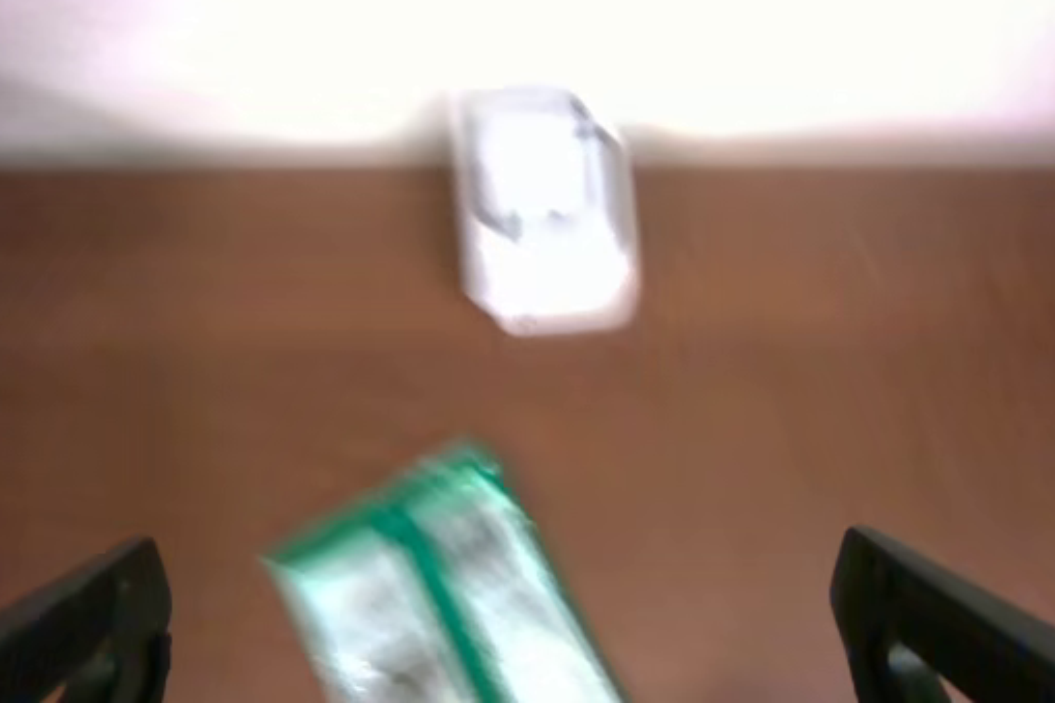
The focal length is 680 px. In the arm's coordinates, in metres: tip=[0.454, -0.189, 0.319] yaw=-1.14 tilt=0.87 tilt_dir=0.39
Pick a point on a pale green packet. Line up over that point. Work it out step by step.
Pale green packet: pixel (417, 581)
Where the gripper would land: (479, 614)
Gap right in the picture ≈ -0.038 m
Gap up in the picture ≈ 0.018 m
Picture right, in the arm's axes = (cos(yaw), sin(yaw)) = (cos(-1.14), sin(-1.14)) = (0.418, -0.909)
Picture up, in the arm's axes = (-sin(yaw), cos(yaw)) = (0.909, 0.418)
Move = gap right × picture right + gap up × picture up = -0.038 × (0.418, -0.909) + 0.018 × (0.909, 0.418) = (0.000, 0.042) m
Goal = tip + move = (0.454, -0.189) + (0.000, 0.042) = (0.454, -0.147) m
Length of the move = √(0.000² + 0.042²) = 0.042 m
Lined up to begin with (within 0.02 m)? 0.042 ≥ 0.02, so no
